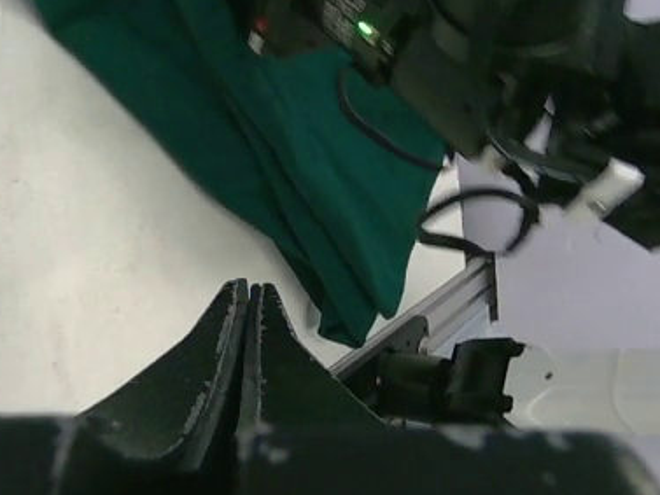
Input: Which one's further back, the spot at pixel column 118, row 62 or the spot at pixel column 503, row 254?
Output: spot at pixel column 503, row 254
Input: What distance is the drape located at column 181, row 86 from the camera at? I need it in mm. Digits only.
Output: 368
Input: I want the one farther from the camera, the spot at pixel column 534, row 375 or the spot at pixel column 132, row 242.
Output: spot at pixel column 534, row 375
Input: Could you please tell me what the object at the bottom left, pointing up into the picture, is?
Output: It is the black, tapered pair of fingers of a gripper.
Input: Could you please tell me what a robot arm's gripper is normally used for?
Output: Grasping and holding objects
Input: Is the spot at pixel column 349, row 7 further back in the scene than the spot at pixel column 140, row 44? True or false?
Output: False
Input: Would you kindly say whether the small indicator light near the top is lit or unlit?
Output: The indicator light is lit and glowing green.
